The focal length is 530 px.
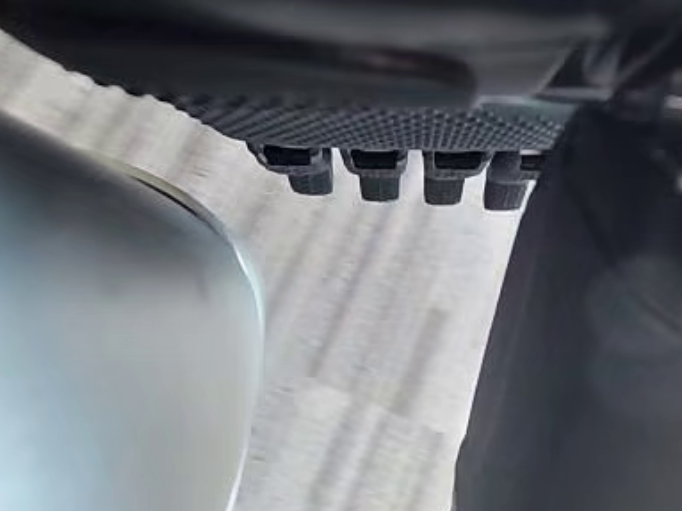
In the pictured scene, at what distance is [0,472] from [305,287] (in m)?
0.61

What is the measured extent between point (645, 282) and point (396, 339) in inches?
26.61

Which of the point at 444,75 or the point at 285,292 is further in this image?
the point at 285,292

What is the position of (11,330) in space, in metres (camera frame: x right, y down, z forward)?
(-0.039, 0.009, 0.071)

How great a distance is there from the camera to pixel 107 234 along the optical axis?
8.8 cm

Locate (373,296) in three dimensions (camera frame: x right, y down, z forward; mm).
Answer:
(43, 55, 705)

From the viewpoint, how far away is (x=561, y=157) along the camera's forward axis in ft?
0.18

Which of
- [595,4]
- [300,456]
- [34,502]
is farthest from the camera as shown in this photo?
[300,456]

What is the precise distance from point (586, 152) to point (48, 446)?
0.243 feet

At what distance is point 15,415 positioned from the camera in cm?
7.1

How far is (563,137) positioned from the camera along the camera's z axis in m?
0.06

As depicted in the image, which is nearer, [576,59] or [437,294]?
[576,59]

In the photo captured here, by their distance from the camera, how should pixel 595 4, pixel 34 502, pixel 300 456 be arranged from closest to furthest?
1. pixel 595 4
2. pixel 34 502
3. pixel 300 456

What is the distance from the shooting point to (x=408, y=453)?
2.309 ft

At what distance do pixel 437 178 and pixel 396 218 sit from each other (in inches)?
23.66

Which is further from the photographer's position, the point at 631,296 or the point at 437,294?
the point at 437,294

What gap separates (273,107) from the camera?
0.07 m

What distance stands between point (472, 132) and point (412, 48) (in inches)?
1.08

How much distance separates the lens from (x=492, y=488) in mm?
63

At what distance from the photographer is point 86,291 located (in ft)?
0.26

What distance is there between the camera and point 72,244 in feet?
0.26

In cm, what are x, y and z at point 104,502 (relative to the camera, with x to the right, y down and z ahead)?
(-3.2, 3.4, 7.8)
